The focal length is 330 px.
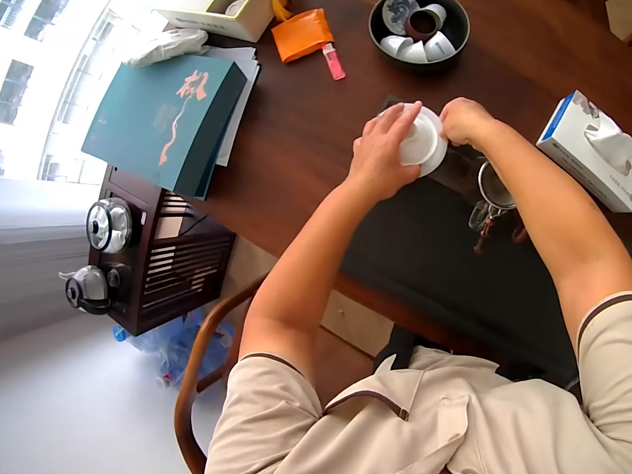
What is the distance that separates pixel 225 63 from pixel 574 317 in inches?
26.34

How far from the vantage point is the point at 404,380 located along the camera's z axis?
0.277 meters

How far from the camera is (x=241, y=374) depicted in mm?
284

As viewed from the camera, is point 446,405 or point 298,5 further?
point 298,5

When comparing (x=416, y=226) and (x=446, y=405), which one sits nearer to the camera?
(x=446, y=405)

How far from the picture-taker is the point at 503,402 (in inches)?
8.52

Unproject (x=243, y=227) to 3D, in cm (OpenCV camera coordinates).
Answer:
(-14.9, -1.9, 66.0)

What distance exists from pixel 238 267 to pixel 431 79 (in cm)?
123.7

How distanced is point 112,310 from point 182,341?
440 millimetres

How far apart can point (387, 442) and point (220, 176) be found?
22.55 inches

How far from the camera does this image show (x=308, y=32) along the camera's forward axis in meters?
0.574

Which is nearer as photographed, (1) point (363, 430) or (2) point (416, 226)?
(1) point (363, 430)

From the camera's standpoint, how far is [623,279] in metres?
0.186

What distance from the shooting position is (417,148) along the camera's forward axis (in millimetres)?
425

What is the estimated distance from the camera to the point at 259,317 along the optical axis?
0.349 m

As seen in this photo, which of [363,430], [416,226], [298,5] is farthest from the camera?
[298,5]

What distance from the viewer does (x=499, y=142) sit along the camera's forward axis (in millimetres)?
317

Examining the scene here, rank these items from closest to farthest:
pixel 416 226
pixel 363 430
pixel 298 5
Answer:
pixel 363 430
pixel 416 226
pixel 298 5

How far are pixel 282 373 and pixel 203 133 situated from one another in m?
0.459

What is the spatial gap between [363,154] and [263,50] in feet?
1.266

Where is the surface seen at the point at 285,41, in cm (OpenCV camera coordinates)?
(-8.4, -39.7, 58.9)

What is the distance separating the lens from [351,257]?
566 millimetres

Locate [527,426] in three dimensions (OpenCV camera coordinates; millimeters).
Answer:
(150, 146, 176)
